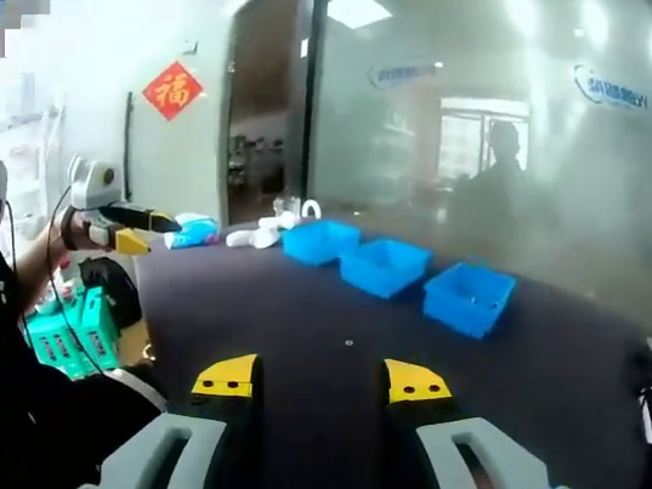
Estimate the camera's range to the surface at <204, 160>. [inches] 63.3
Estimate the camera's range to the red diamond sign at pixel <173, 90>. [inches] 50.6
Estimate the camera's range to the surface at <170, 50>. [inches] 45.0
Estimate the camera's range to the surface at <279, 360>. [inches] 10.7
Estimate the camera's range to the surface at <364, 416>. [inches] 7.9
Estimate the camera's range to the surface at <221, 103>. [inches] 60.3
